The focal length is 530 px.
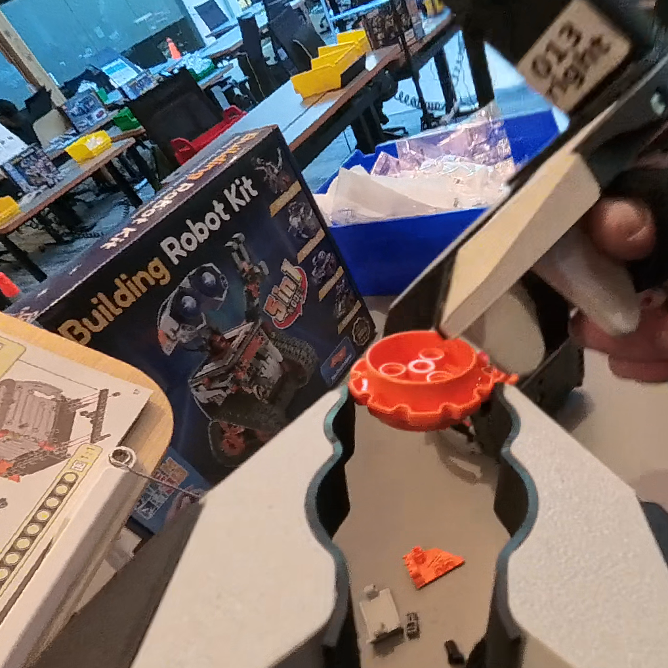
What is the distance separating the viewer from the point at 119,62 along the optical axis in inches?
213.92

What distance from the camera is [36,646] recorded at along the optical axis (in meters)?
0.243

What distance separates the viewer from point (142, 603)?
0.074 metres

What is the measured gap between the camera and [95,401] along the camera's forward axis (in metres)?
0.334

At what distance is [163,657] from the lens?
6.4cm

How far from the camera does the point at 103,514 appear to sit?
0.280 metres

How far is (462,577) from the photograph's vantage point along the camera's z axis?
0.331 meters

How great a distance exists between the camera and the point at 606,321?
6.33 inches

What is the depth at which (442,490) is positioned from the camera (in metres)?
0.400
